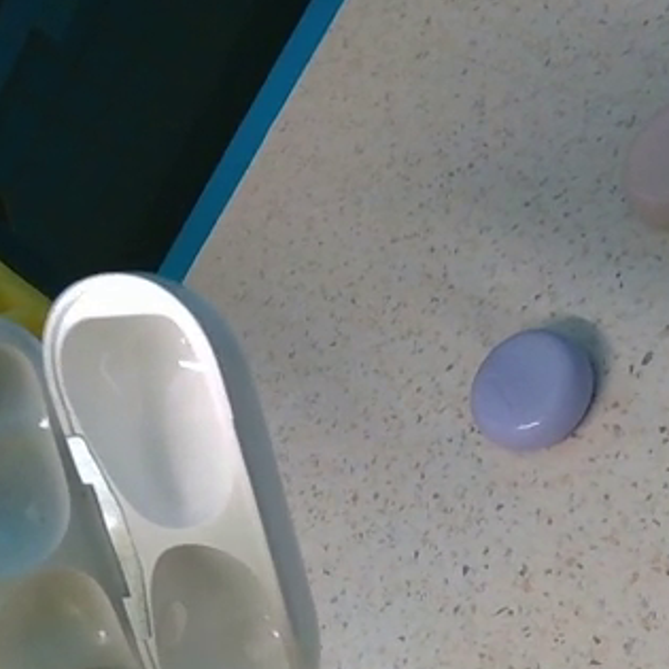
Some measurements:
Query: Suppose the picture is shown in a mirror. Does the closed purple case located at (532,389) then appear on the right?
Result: no
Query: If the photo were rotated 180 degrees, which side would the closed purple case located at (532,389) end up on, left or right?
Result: left
